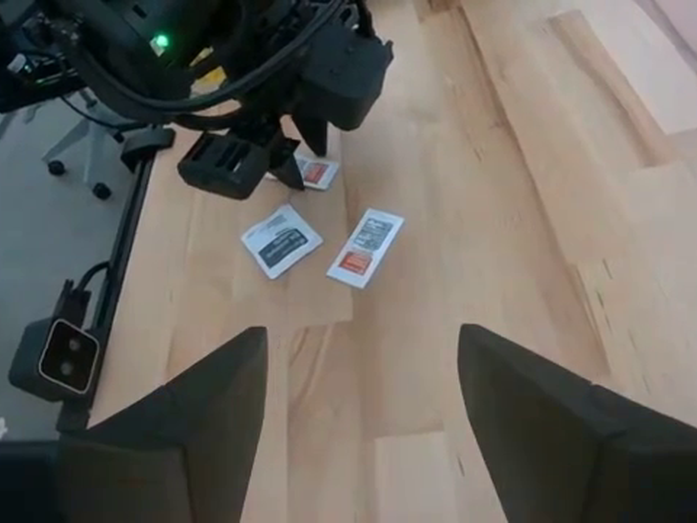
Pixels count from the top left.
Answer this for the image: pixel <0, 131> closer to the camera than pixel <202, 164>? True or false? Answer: false
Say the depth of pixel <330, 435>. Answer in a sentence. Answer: Measured from the camera, pixel <330, 435> is 10.8 inches away.
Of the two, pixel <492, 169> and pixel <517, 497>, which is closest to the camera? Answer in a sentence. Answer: Between pixel <492, 169> and pixel <517, 497>, the one closer to the camera is pixel <517, 497>.
